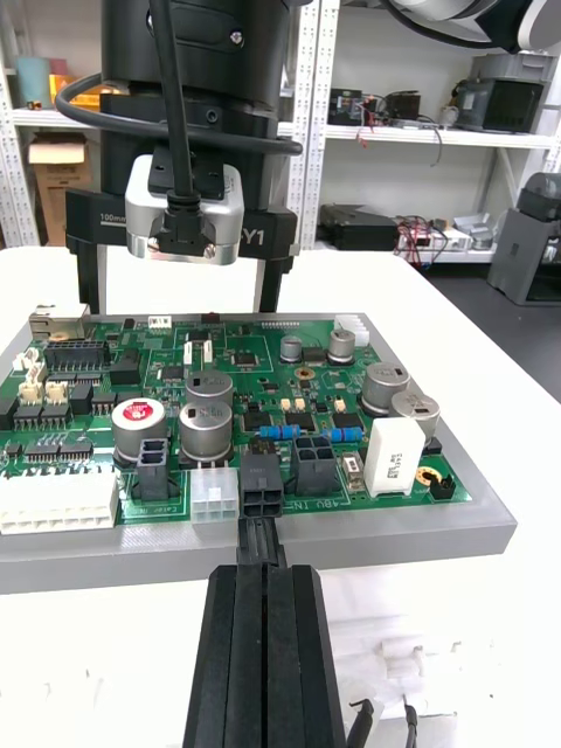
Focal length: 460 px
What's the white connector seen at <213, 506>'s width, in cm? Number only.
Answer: 1.4
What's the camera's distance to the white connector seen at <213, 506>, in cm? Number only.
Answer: 13.6
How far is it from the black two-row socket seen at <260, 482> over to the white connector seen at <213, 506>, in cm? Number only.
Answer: 1.6
